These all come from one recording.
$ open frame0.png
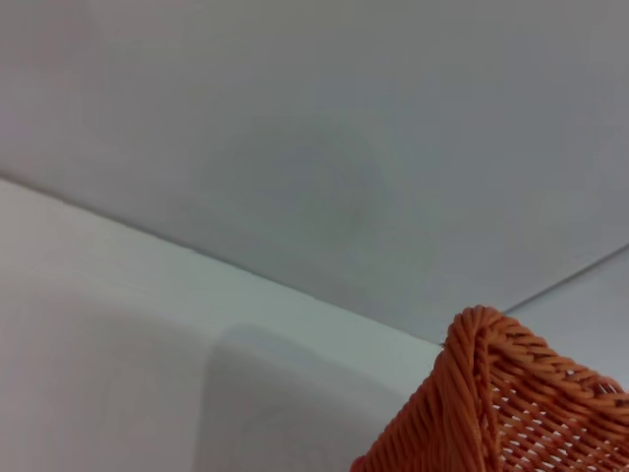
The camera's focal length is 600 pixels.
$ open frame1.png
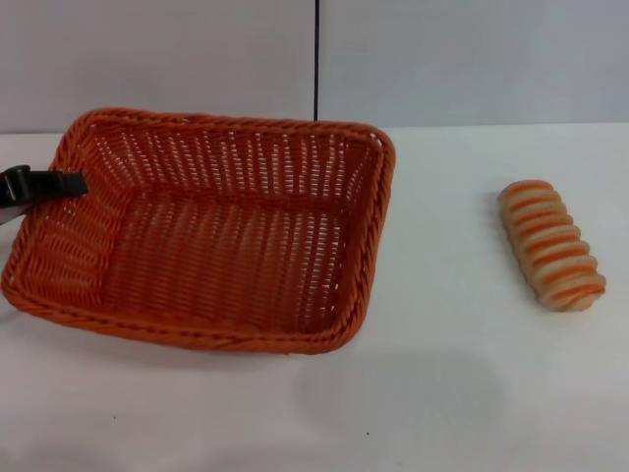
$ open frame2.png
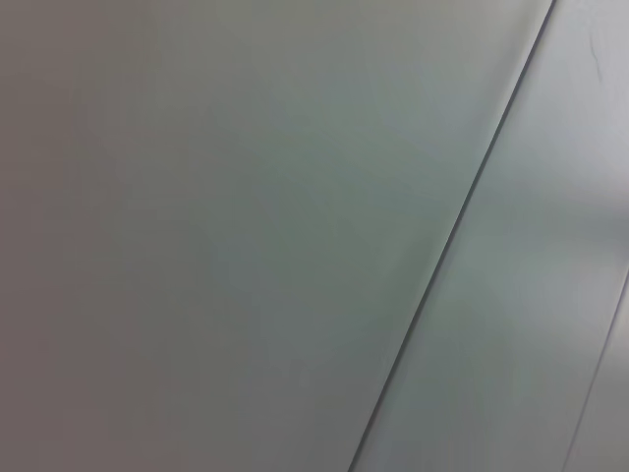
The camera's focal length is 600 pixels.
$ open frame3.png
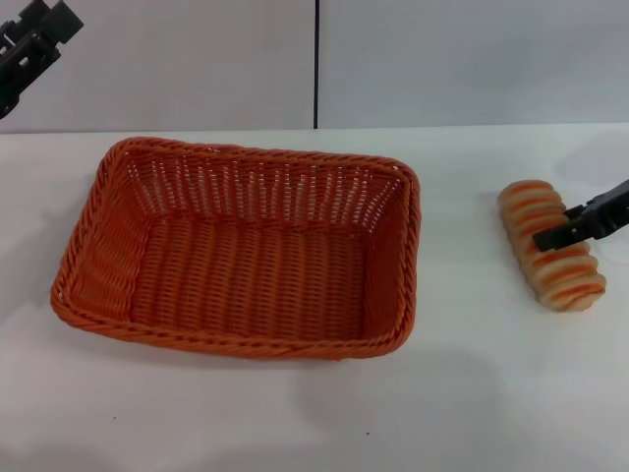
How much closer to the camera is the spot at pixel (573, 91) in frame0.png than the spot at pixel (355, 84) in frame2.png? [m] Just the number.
0.089
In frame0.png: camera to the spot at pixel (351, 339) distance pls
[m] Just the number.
0.379
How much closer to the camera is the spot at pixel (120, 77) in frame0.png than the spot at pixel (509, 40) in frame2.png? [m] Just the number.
0.242
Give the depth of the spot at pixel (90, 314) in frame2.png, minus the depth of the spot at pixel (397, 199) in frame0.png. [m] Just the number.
-0.053
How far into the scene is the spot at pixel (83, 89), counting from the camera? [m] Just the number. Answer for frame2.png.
0.258
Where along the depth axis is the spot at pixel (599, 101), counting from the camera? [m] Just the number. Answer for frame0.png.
0.284
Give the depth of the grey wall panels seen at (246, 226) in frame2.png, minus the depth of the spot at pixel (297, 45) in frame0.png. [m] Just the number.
0.079
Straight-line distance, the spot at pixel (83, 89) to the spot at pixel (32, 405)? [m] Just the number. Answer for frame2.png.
0.134
